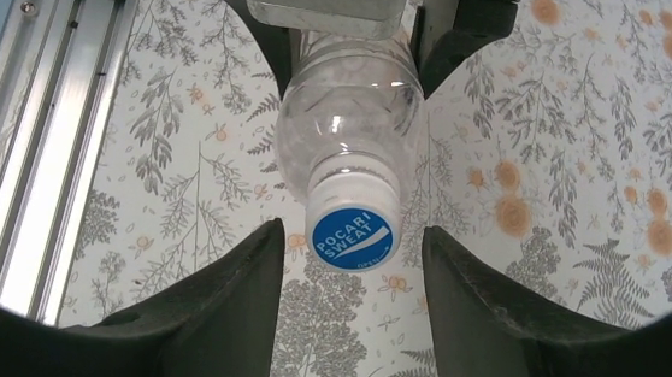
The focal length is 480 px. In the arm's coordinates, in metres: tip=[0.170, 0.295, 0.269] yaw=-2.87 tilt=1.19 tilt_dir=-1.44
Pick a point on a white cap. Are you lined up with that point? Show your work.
White cap: at (352, 210)
Going straight down, the gripper lands at: (353, 236)
Gap right in the image ≈ -0.004 m
Gap up in the image ≈ 0.005 m
Image right, in the arm's axes = (cos(yaw), sin(yaw)) = (cos(-2.87), sin(-2.87)) = (-0.963, -0.268)
Image up, in the arm's axes = (-sin(yaw), cos(yaw)) = (0.268, -0.963)
Move = gap right × image right + gap up × image up = -0.004 × (-0.963, -0.268) + 0.005 × (0.268, -0.963) = (0.005, -0.004) m
New position = tip + move = (0.170, 0.295) + (0.005, -0.004) = (0.175, 0.291) m
Distance to move = √(0.005² + (-0.004)²) = 0.006 m
Lined up (within 0.02 m)? 0.006 < 0.02, so yes
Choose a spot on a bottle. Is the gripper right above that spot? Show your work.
Bottle: at (352, 105)
Going straight down, the gripper lands at: (353, 236)
Gap right in the image ≈ 0.002 m
Gap up in the image ≈ 0.049 m
Image right, in the arm's axes = (cos(yaw), sin(yaw)) = (cos(-2.87), sin(-2.87)) = (-0.963, -0.268)
Image up, in the arm's axes = (-sin(yaw), cos(yaw)) = (0.268, -0.963)
Move = gap right × image right + gap up × image up = 0.002 × (-0.963, -0.268) + 0.049 × (0.268, -0.963) = (0.011, -0.048) m
New position = tip + move = (0.170, 0.295) + (0.011, -0.048) = (0.181, 0.247) m
Distance to move = √(0.011² + (-0.048)²) = 0.049 m
Lined up (within 0.02 m)? 0.049 ≥ 0.02, so no
